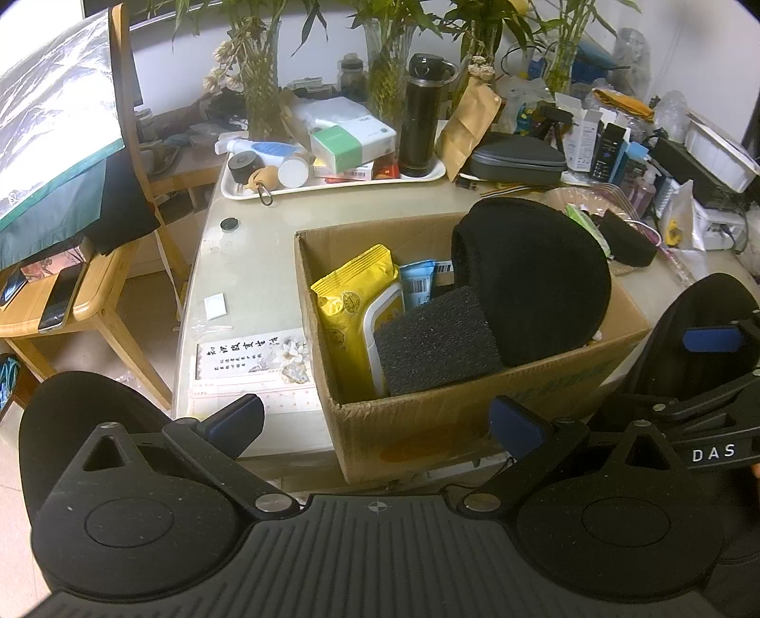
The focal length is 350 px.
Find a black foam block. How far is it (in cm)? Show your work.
Location: (437, 342)
Edges: (423, 304), (446, 386)
Size in the image = √((446 - 423)² + (386 - 304)²) = 85 px
Physical size ≈ 4.4 cm
Depth = focal length × physical size / size in the image = 350 × 4.4 / 85 = 18.1 cm
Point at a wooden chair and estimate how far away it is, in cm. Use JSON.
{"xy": [95, 304], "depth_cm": 46.1}
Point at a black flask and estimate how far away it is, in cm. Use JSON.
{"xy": [420, 119], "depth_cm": 55.6}
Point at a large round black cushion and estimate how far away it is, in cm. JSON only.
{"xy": [536, 276], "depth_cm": 23.2}
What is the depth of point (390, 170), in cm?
63.8
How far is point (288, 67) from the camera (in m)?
0.96
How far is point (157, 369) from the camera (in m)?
0.86
